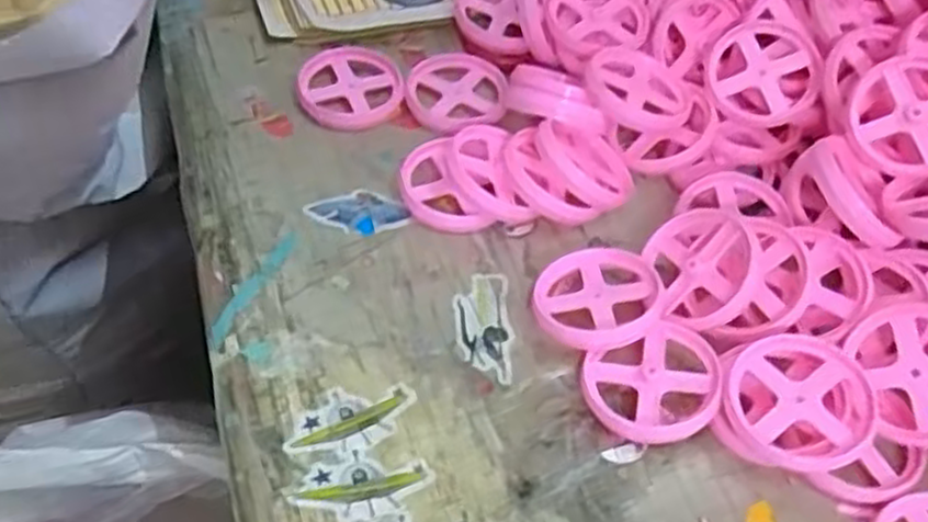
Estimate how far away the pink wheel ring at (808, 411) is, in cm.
38.1
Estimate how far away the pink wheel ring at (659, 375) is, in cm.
39.4
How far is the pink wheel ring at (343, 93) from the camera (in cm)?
53.0
